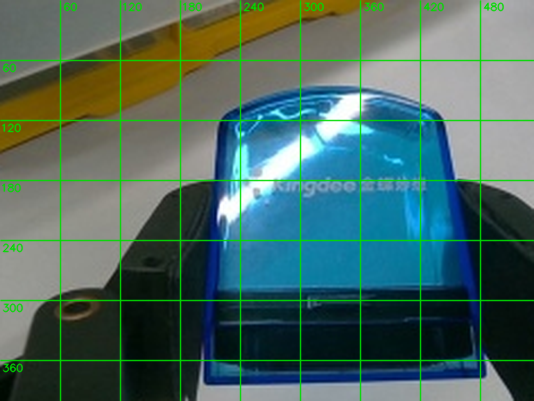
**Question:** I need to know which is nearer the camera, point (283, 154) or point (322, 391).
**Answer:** Point (283, 154).

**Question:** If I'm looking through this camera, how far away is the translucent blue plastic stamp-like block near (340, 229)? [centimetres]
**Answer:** 9.0 cm.

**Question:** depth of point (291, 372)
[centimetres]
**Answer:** 8.1 cm.

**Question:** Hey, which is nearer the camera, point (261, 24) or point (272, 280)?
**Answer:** Point (272, 280).

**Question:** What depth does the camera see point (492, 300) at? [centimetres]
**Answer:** 8.4 cm.

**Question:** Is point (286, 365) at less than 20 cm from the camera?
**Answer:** Yes.

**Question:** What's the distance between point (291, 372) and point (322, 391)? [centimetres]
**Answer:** 15.4 cm.

